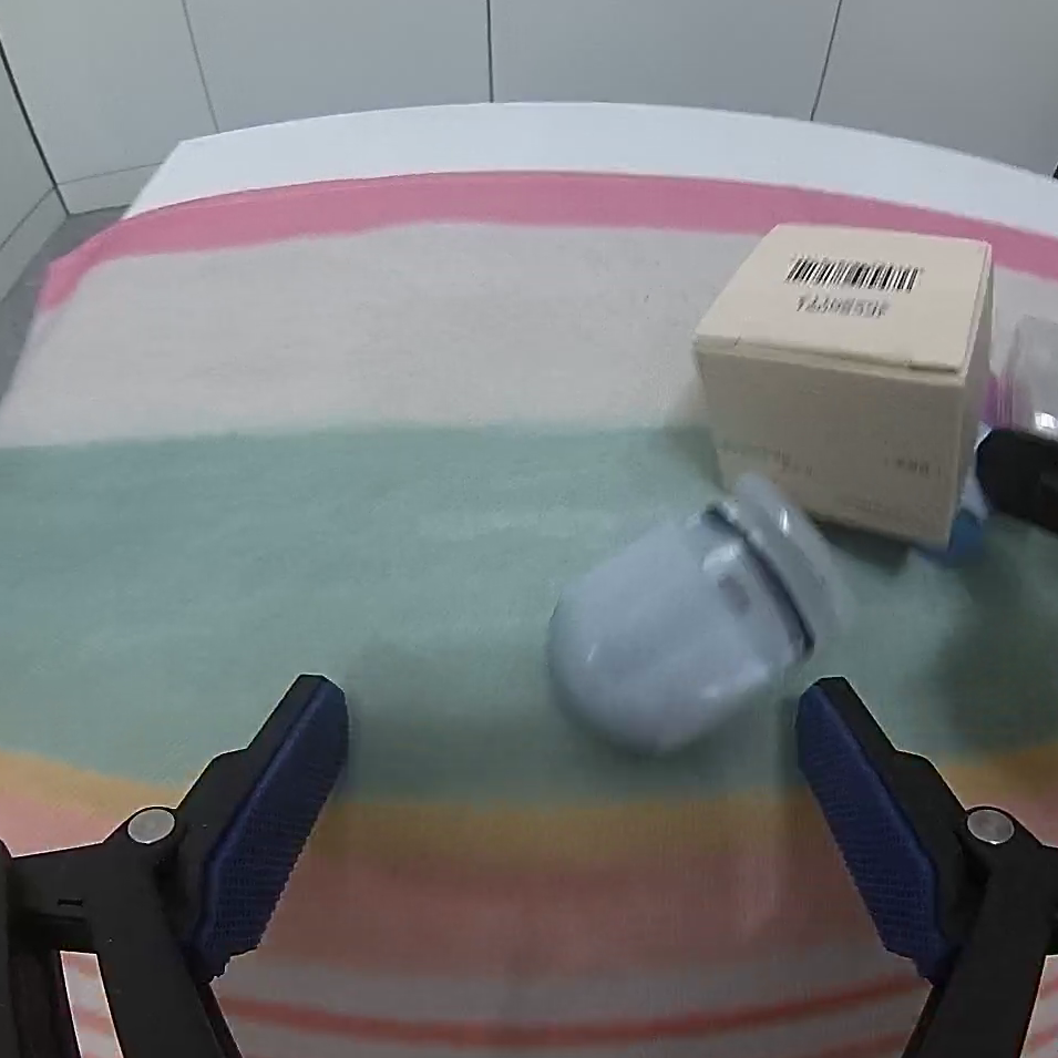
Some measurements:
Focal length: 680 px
(1) What's the overall length of the pale blue rounded jar near <676, 634>? [m] Number only.
Solution: 0.058
(2) Please estimate how far the cream cardboard box near <853, 378> lies from the pale blue rounded jar near <676, 634>. [m] Number only.
Solution: 0.053
(3) Planning a pinch grasp: is the pale blue rounded jar near <676, 634> narrower than the 0.058 meters finger gap?
Solution: yes
